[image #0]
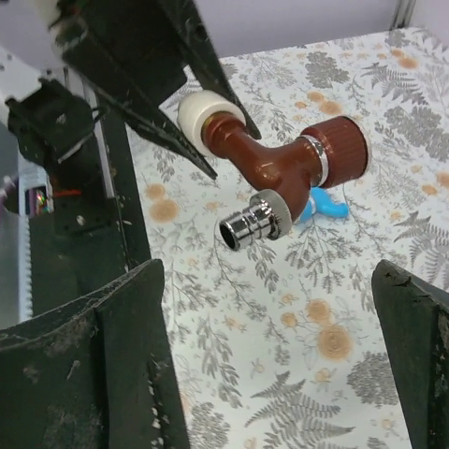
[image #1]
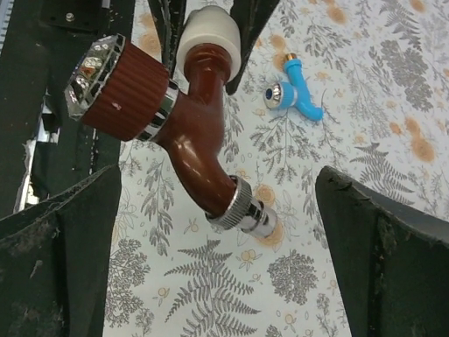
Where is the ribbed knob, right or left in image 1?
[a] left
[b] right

a

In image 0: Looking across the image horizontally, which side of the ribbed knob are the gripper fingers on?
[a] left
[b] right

a

